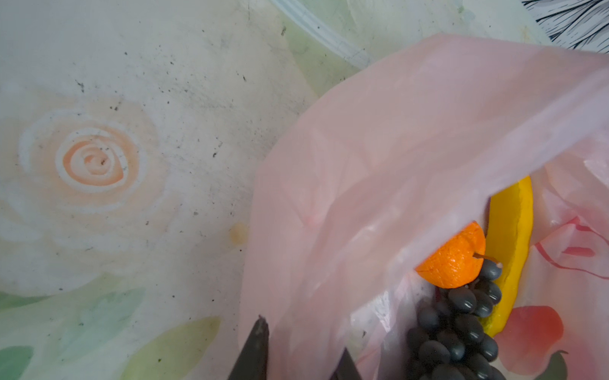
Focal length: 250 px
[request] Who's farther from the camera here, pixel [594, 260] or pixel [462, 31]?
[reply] Pixel [462, 31]
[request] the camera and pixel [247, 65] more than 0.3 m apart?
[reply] No
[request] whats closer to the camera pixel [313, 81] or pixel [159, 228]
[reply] Pixel [159, 228]
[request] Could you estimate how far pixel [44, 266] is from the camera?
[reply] About 0.115 m
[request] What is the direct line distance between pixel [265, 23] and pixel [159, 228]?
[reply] About 0.153 m
